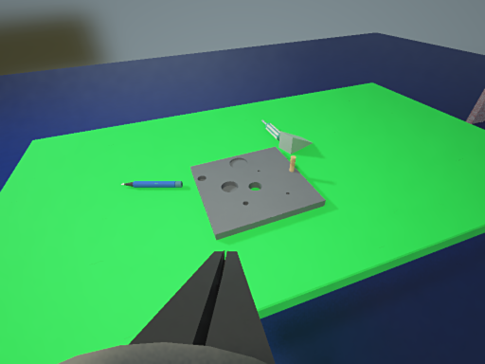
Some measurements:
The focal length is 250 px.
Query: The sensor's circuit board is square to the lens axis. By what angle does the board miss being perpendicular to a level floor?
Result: 39°.
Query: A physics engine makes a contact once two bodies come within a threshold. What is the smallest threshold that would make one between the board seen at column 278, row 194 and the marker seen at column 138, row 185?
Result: 0.025 metres.
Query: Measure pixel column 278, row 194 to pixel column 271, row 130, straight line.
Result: 0.257 metres.
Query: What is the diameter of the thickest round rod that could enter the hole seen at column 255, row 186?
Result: 0.027 metres.
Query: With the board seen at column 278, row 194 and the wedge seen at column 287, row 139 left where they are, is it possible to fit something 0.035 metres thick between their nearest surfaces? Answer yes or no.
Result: No.
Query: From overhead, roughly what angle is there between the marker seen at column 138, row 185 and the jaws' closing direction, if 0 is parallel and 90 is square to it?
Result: 2°.
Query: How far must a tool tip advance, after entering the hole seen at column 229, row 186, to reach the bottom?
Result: 0.011 metres.
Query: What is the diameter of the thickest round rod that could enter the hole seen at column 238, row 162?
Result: 0.041 metres.
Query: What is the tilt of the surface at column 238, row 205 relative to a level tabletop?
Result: 1°.
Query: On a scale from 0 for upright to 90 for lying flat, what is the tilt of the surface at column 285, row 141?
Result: 1°.
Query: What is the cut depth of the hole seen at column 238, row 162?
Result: 0.004 metres.
